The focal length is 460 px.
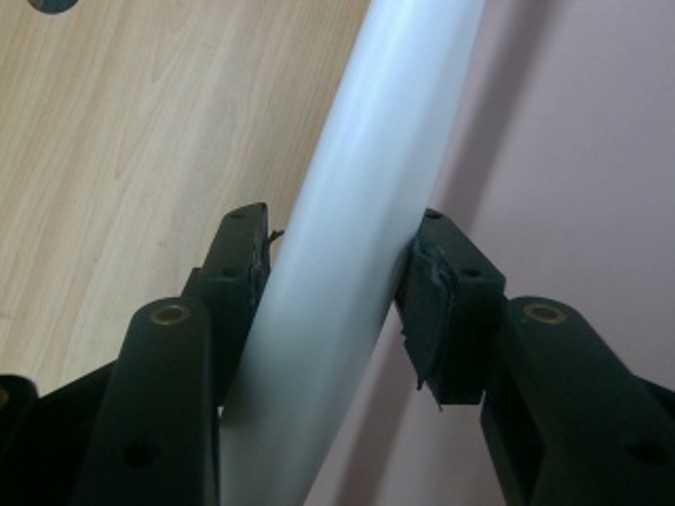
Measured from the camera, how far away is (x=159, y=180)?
0.322m

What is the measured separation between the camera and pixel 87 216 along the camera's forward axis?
0.321 metres

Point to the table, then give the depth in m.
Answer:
(66, 159), 0.321 m

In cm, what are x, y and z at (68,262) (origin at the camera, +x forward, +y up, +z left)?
(32.0, -0.7, 19.8)

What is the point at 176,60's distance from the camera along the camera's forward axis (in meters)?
0.323

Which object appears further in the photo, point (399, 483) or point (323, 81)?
point (323, 81)

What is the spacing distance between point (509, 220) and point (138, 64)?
277mm

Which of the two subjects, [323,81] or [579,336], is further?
[323,81]

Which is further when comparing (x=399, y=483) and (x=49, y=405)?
(x=399, y=483)

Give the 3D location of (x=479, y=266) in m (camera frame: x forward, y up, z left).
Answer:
(0.085, -0.002, -0.026)

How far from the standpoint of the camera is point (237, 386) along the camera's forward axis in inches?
3.37

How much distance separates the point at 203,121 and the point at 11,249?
0.567ft

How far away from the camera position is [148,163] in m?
0.322

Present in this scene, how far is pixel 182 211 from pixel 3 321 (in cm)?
15.9

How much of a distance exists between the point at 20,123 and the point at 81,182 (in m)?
0.066

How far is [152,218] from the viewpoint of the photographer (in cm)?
32.2

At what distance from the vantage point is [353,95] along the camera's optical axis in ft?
0.286

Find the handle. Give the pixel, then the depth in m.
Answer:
(351, 243), 0.086 m

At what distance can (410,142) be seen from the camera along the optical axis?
0.088m
